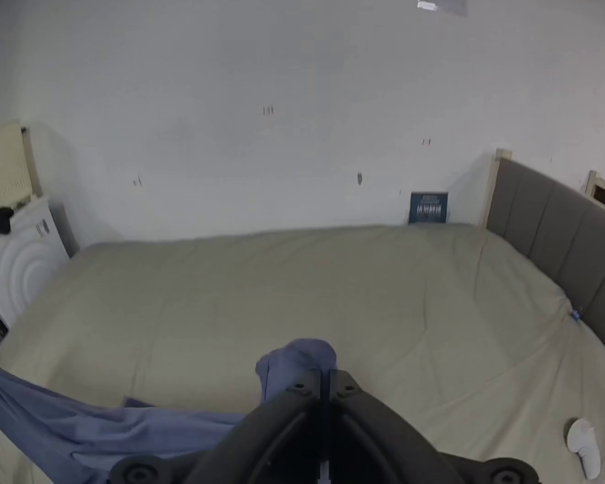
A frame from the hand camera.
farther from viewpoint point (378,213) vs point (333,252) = point (378,213)
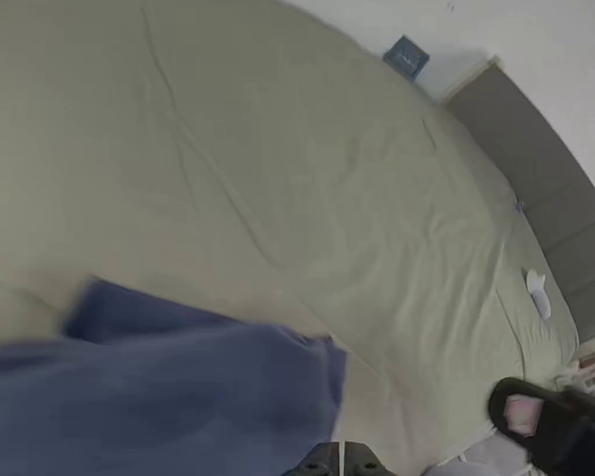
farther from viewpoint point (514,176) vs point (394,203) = point (514,176)
